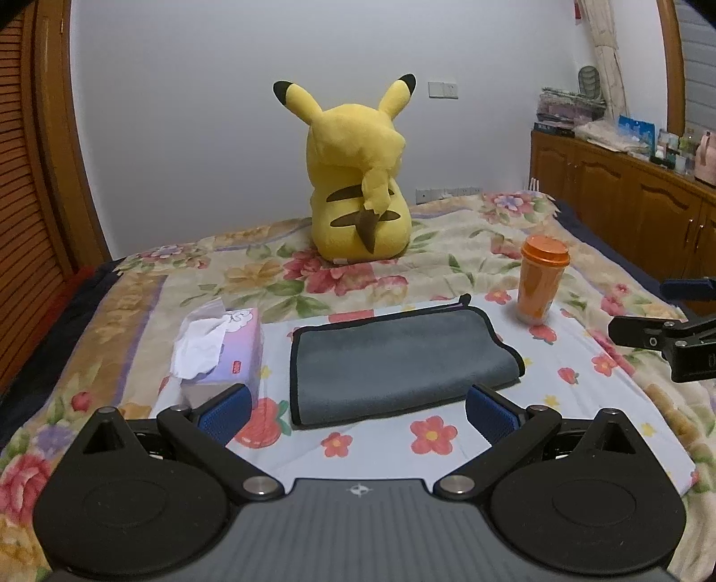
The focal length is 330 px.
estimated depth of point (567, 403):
37 centimeters
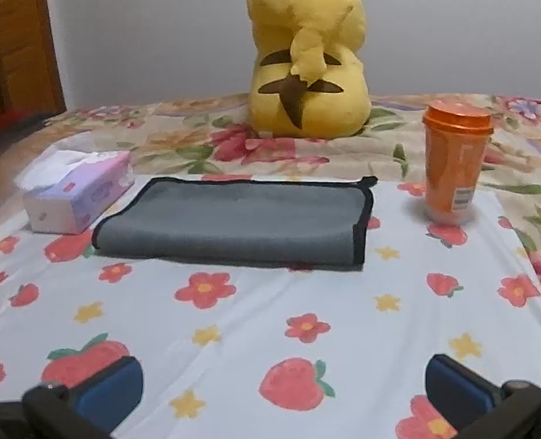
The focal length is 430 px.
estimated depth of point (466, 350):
30 centimeters
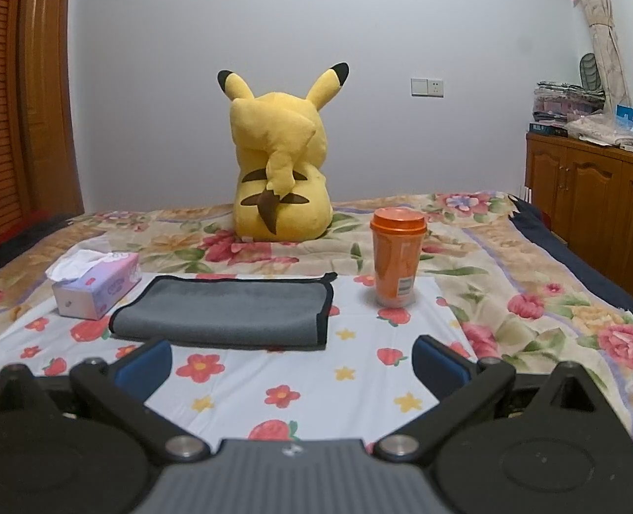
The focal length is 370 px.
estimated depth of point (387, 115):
171 centimeters
